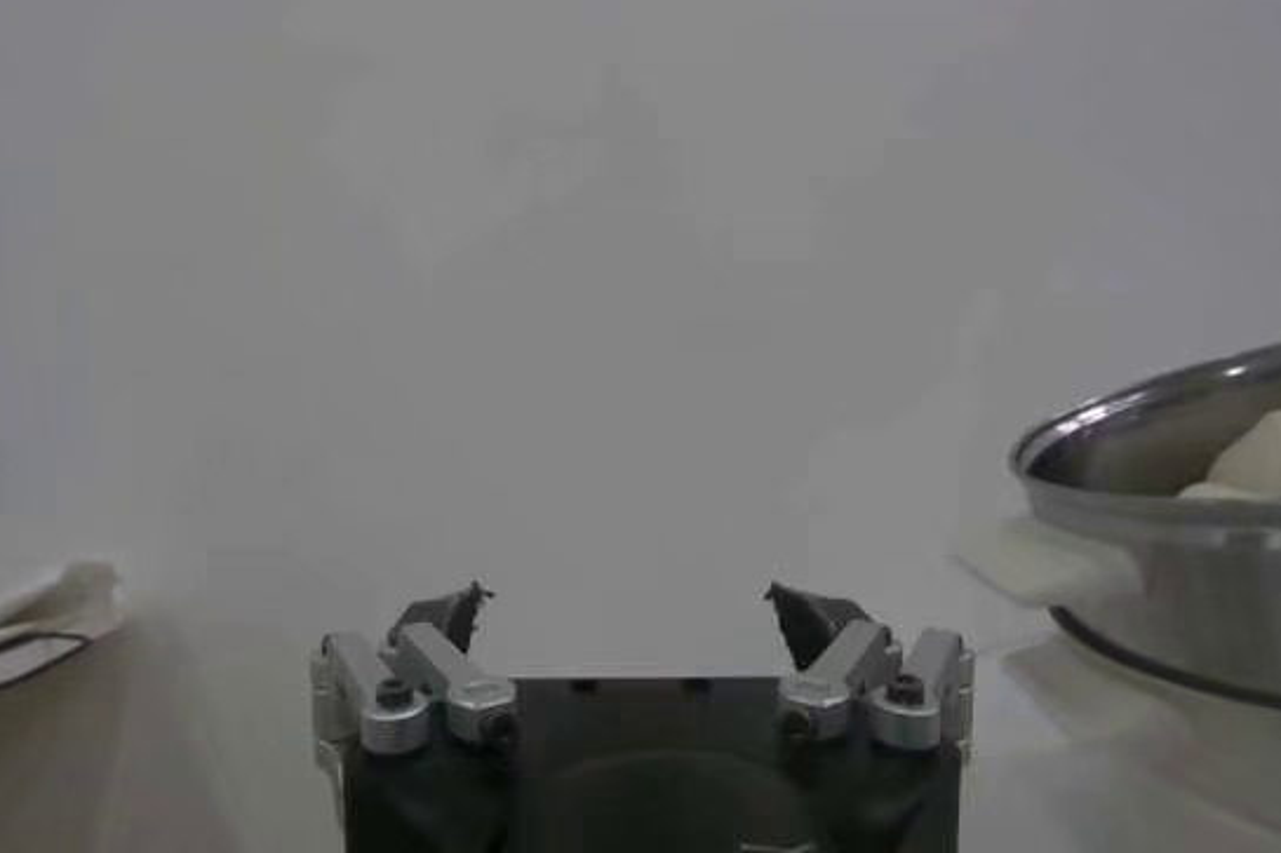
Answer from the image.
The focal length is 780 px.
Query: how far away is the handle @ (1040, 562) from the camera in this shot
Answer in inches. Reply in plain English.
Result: 12.7 inches from the camera.
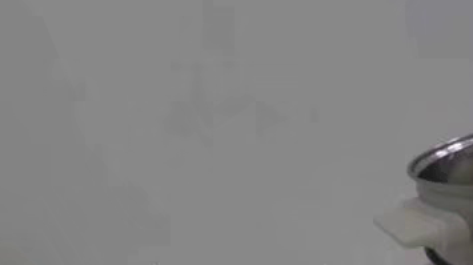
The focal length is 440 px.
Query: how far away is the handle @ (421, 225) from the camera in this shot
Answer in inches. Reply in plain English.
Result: 12.9 inches from the camera.
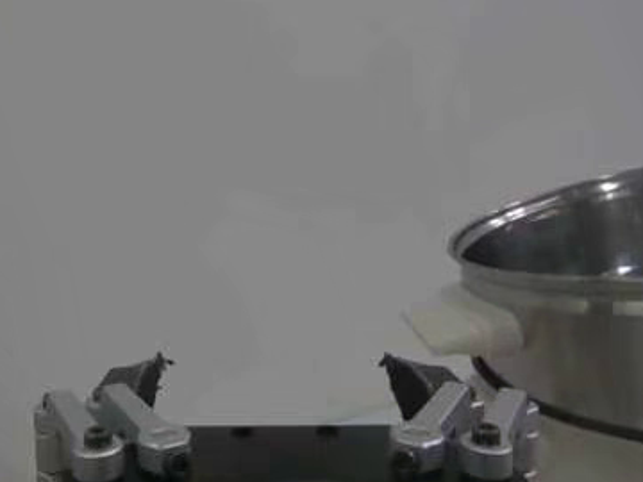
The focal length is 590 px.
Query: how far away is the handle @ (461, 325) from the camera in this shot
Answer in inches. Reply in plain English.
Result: 12.5 inches from the camera.
